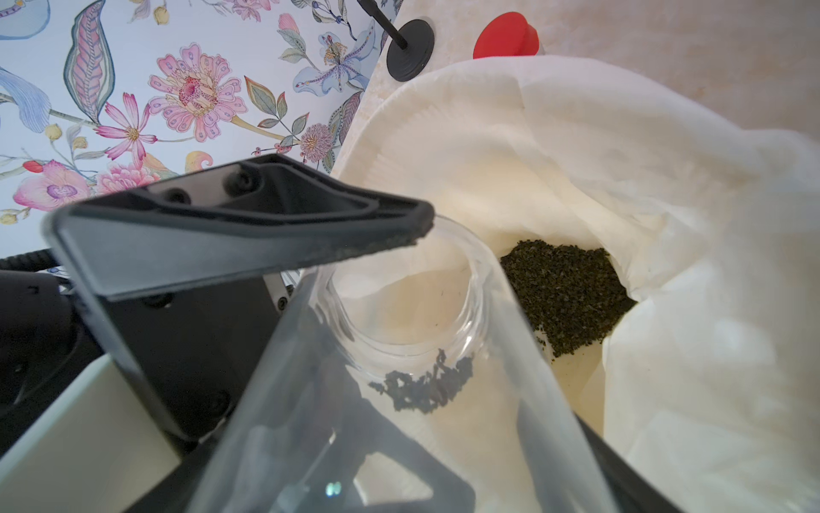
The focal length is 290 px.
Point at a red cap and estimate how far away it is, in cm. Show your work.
Location: (508, 38)
Edge pixels: (479, 36), (536, 32)
Span in pixels = √((536 − 479)² + (36 − 32)²) = 57 px
Physical span ≈ 6.4 cm
Depth = focal length × physical span / span in pixels = 290 × 6.4 / 57 = 32.6 cm
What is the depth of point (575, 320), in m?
0.35
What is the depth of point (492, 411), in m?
0.10
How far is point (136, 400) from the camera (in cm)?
8.4
